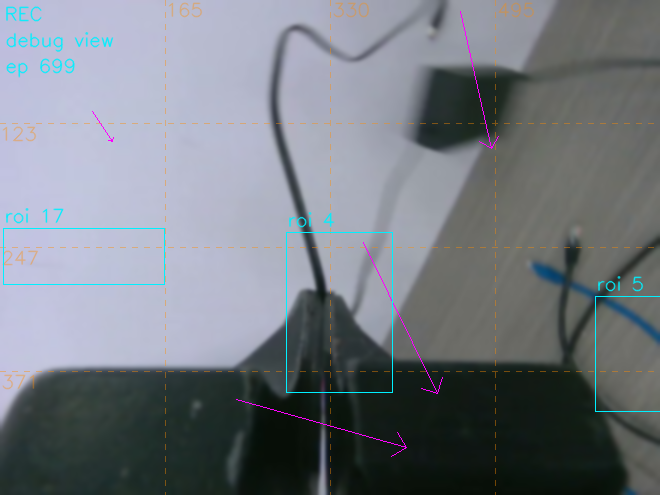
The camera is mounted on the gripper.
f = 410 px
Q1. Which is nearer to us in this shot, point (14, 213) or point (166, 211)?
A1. point (14, 213)

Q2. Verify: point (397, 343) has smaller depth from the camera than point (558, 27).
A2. no

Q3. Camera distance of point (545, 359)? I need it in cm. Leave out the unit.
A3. 46.3

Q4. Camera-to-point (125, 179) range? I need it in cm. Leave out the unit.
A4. 31.8

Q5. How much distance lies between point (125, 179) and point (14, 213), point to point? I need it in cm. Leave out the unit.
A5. 7.8

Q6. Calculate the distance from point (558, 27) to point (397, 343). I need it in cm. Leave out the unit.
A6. 46.9

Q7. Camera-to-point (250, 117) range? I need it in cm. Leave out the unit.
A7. 34.7

